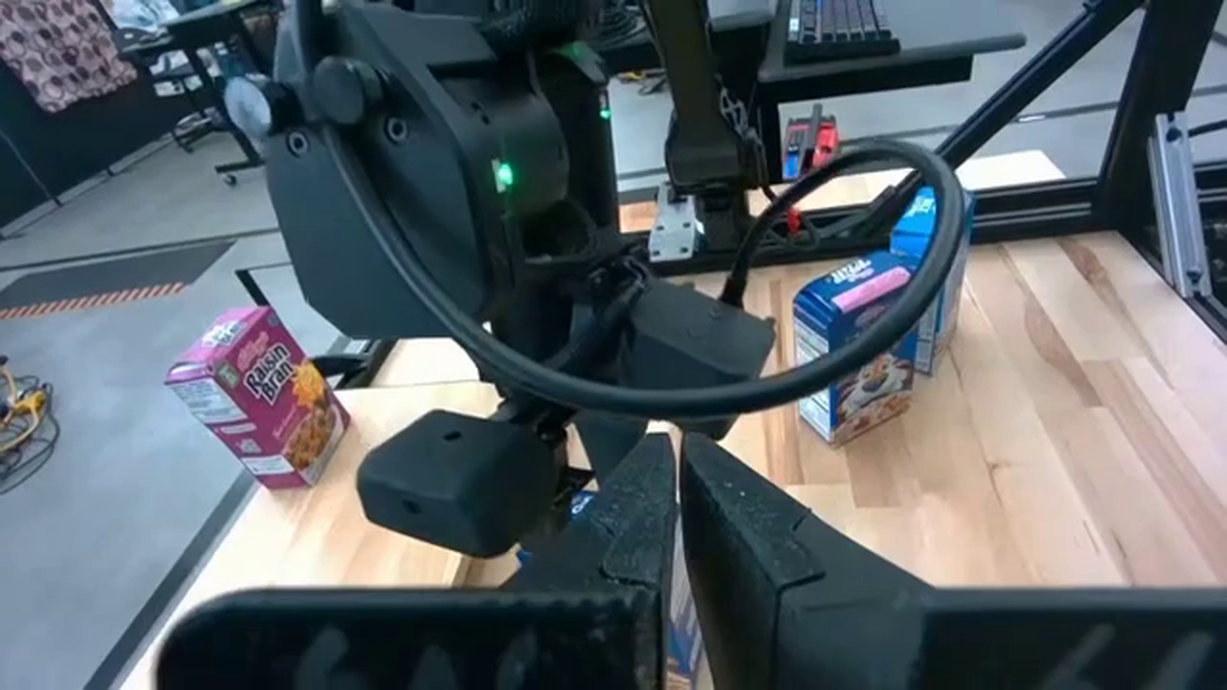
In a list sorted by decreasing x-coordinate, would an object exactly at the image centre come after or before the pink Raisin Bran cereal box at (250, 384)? Before.
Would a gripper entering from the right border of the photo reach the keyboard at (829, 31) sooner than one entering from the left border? Yes.
